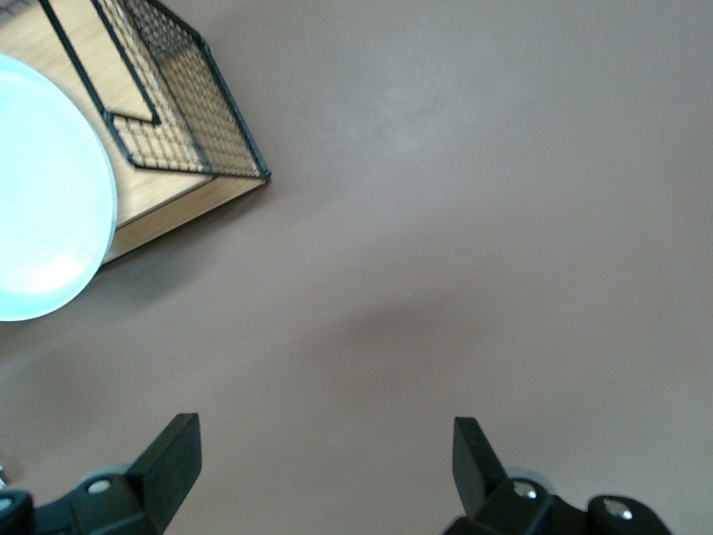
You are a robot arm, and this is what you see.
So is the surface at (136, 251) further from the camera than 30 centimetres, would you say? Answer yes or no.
yes
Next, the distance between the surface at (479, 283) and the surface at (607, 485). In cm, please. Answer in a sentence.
I get 28.2 centimetres.
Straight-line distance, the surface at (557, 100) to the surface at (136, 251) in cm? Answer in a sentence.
I'd say 47.6 centimetres.
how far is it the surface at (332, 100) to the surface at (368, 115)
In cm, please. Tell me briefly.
About 3.9 centimetres.
